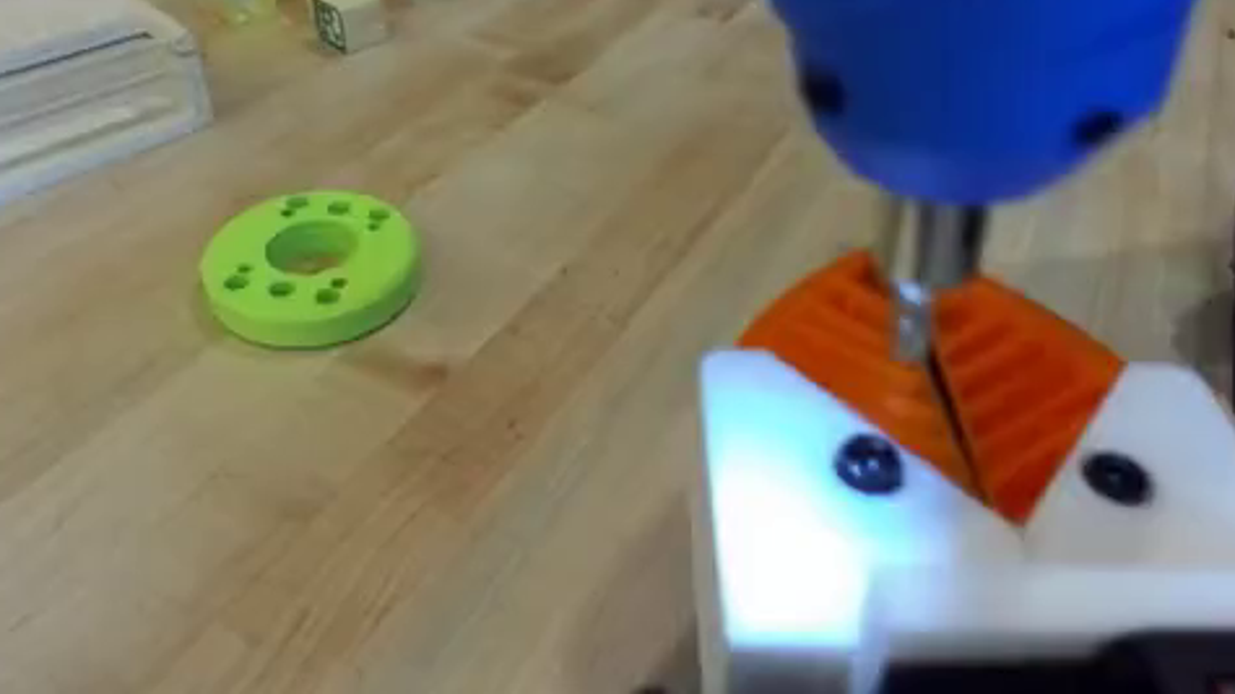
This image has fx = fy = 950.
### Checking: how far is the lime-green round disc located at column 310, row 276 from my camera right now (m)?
Approximately 0.391 m.

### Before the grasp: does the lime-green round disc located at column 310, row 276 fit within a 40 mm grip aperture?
nope

